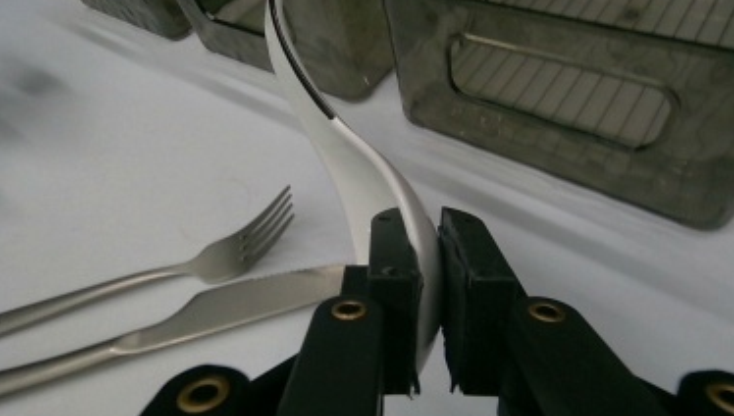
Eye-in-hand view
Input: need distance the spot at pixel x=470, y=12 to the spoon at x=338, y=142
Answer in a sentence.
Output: The segment joining the spot at pixel x=470, y=12 and the spoon at x=338, y=142 has a length of 3.1 in.
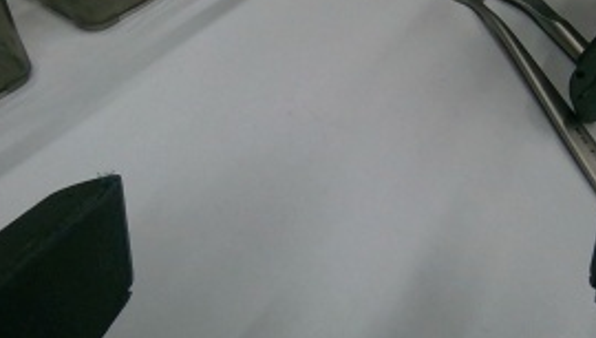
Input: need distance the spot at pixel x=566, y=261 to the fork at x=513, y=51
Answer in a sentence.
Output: The segment joining the spot at pixel x=566, y=261 and the fork at x=513, y=51 has a length of 4.2 in.
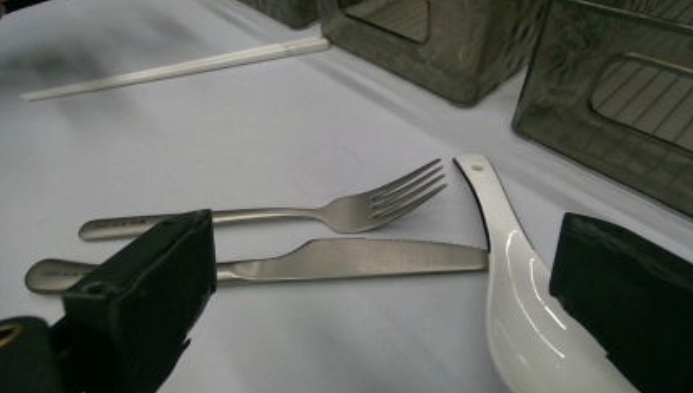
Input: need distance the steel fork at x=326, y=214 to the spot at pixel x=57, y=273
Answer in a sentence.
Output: The segment joining the steel fork at x=326, y=214 and the spot at pixel x=57, y=273 has a length of 5.2 in.
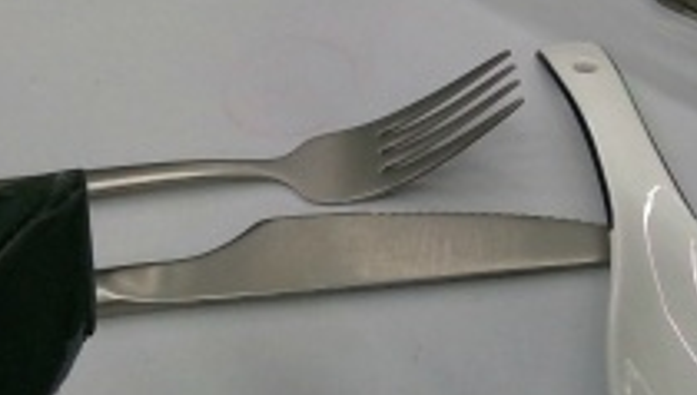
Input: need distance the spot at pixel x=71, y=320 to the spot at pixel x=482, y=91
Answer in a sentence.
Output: The segment joining the spot at pixel x=71, y=320 and the spot at pixel x=482, y=91 has a length of 4.8 in.
